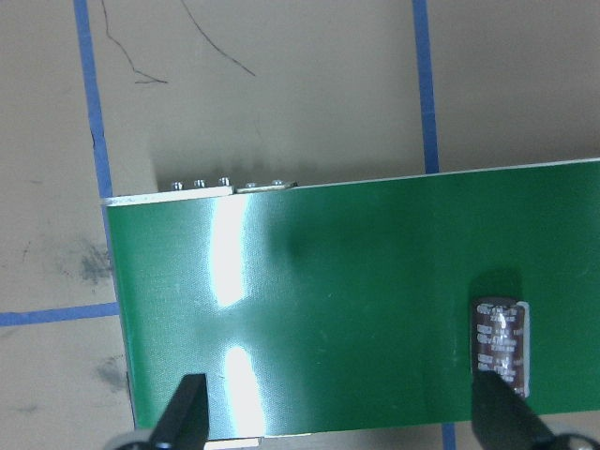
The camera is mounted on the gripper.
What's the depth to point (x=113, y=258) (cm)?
26.2cm
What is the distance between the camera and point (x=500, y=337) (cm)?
24.6cm
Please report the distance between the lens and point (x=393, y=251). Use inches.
10.1in
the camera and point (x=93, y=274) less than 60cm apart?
yes
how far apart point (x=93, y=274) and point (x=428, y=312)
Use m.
0.246m
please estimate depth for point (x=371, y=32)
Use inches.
12.0in
